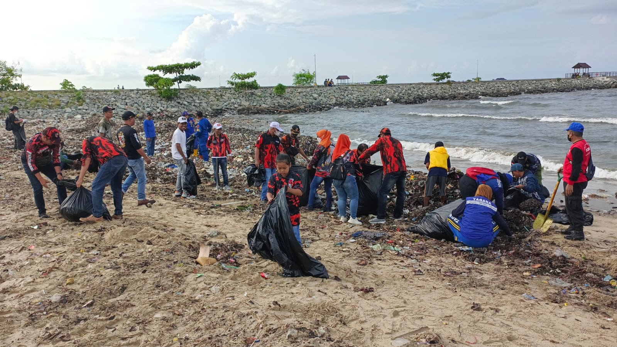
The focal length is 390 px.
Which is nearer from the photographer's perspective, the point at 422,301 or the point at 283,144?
the point at 422,301

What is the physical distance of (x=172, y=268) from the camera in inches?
169

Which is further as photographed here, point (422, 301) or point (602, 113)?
point (602, 113)

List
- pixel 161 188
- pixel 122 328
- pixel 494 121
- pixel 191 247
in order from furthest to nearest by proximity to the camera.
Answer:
pixel 494 121
pixel 161 188
pixel 191 247
pixel 122 328

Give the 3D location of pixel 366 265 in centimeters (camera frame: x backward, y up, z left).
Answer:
(-480, -113, -72)

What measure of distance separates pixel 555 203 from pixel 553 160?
5.81 m

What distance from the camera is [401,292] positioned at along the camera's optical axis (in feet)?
13.3

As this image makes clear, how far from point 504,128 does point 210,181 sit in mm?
18365

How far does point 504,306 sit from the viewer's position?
378cm

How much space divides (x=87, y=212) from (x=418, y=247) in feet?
15.4

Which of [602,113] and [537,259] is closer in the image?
[537,259]

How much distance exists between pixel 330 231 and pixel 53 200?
4849 mm

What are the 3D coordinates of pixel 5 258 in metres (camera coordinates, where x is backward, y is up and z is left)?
(-4.52, -0.98, 3.50)

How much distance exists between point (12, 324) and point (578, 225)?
22.1 ft

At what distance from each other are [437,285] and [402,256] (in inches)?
37.0

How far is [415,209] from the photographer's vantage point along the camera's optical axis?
7.23m

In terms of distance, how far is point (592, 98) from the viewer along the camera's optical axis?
3759 cm

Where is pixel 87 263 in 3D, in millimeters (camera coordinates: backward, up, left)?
(-4340, -993, 2448)

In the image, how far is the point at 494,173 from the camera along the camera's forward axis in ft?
19.2

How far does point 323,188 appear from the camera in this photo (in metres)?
8.85

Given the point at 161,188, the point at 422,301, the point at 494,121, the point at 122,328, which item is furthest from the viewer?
the point at 494,121

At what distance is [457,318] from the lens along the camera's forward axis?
351 cm

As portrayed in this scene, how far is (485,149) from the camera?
51.4ft
